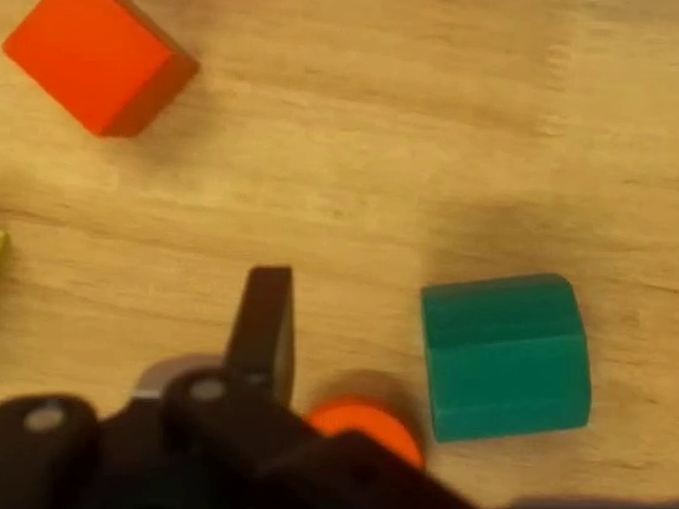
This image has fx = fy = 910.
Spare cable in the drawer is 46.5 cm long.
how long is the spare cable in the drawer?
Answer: 46.5 cm
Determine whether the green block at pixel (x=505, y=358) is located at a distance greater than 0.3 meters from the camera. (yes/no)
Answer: no
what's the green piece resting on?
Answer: a wooden surface
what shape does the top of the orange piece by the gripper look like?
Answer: round
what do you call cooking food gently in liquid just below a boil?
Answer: simmering
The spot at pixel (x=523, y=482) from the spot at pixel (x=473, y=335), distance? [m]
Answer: Close to 0.063 meters.
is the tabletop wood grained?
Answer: yes, it is
